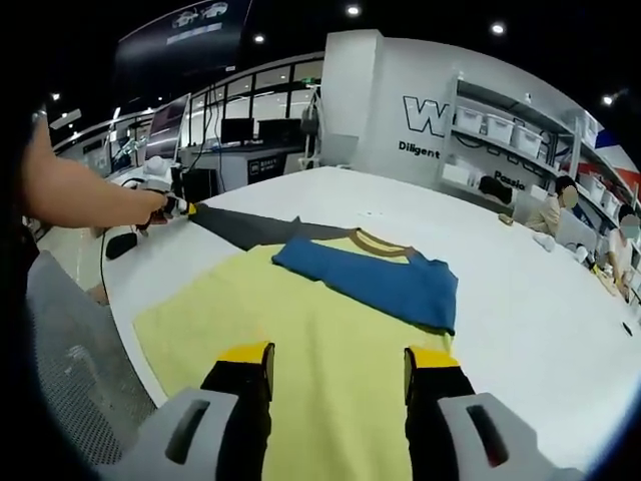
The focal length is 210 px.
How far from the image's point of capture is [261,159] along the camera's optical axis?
206.4 cm

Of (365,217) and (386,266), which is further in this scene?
(365,217)

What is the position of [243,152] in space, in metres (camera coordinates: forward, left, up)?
(1.861, 0.912, 1.011)

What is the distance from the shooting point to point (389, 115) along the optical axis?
218.0cm

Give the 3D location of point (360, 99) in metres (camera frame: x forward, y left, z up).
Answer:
(1.998, -0.316, 1.776)

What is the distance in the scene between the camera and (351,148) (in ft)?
7.123

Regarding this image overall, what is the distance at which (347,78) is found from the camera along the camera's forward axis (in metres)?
1.921

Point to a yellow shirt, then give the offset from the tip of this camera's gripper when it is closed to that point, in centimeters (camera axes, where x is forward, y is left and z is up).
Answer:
[300,311], offset (12.5, 5.1, -1.8)

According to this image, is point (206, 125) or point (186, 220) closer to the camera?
point (186, 220)

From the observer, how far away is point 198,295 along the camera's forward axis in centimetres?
25.0

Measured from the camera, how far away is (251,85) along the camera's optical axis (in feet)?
10.250

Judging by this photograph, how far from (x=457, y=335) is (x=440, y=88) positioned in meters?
2.772

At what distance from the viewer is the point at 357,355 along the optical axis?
0.673 feet

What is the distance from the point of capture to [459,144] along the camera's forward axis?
6.392 feet

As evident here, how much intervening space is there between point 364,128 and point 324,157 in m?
0.599

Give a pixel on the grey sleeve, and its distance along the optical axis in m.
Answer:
(250, 228), 0.424 m

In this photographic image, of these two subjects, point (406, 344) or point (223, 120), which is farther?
point (223, 120)

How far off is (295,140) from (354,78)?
1.172 m

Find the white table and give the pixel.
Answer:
[521, 301]

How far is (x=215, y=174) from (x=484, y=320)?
8.704ft

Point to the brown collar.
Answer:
(381,244)
